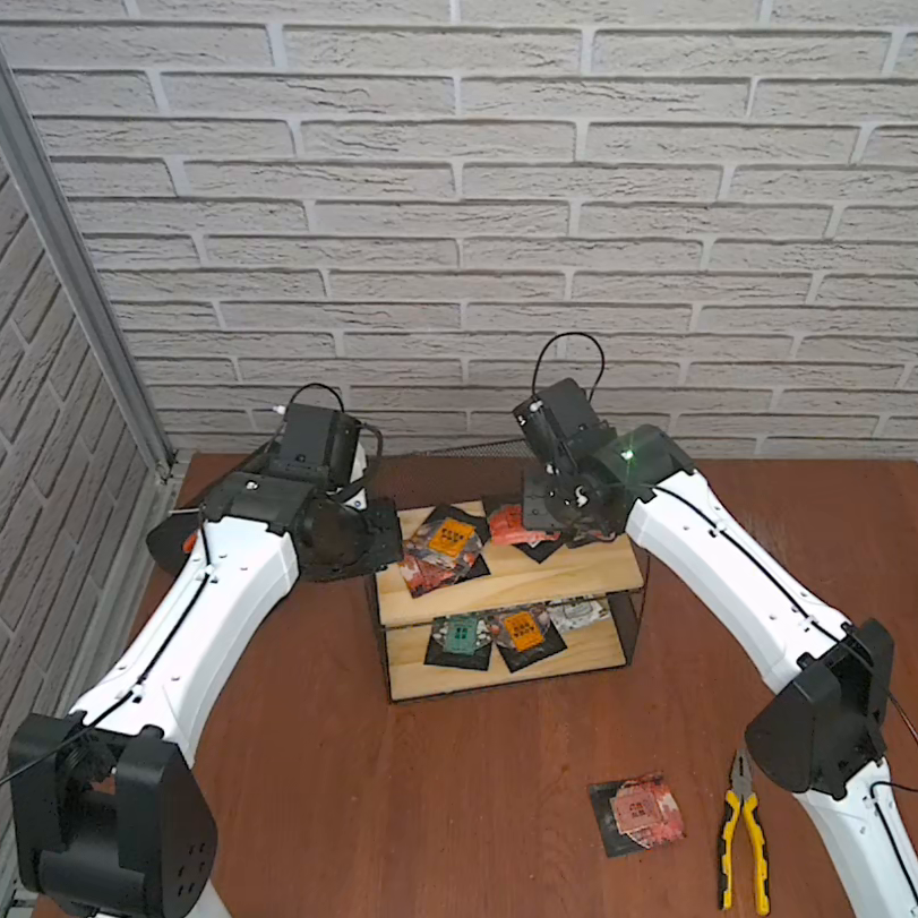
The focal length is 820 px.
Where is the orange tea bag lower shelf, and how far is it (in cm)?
(524, 638), 100.1 cm
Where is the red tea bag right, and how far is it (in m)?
(637, 813), 0.884 m
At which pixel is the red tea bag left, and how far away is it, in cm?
(421, 575), 88.3 cm
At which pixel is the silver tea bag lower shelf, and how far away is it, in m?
(567, 615), 1.029 m
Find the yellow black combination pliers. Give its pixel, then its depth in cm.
(741, 800), 89.2 cm
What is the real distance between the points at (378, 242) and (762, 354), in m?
0.533
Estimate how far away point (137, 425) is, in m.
1.177
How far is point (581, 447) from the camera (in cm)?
71.1
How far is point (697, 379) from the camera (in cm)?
116.0
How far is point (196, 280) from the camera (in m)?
1.035
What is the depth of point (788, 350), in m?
1.126
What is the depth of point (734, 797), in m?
0.893
